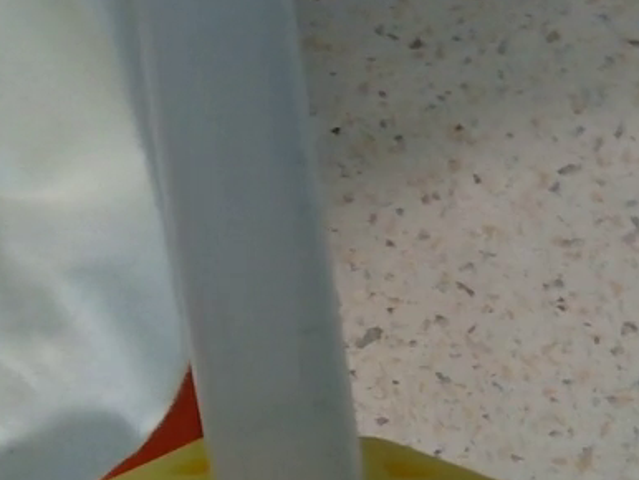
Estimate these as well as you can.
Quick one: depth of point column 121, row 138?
0.163 m

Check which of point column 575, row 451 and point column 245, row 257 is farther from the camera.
point column 575, row 451

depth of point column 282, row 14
0.063 m

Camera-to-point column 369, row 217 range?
0.158 m

